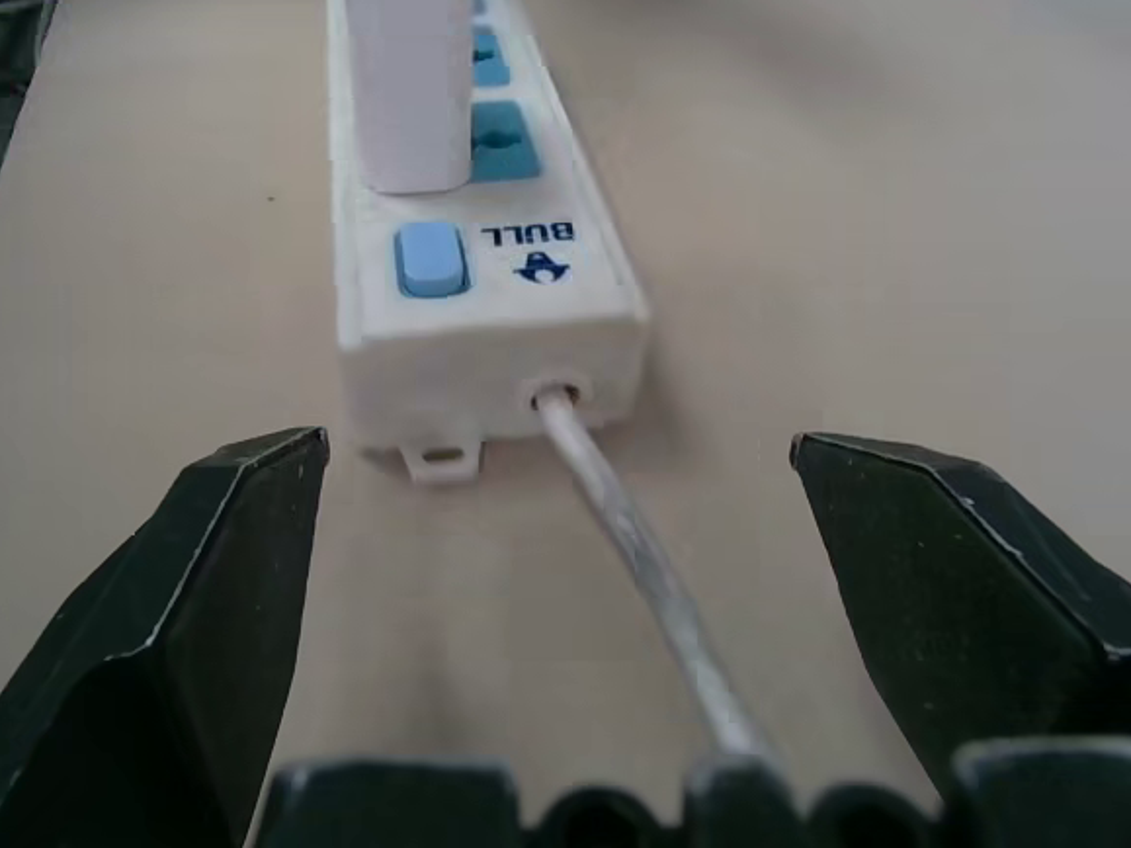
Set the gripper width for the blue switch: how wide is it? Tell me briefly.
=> Somewhere near 0.5 inches.
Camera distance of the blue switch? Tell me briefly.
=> Around 5.7 inches.
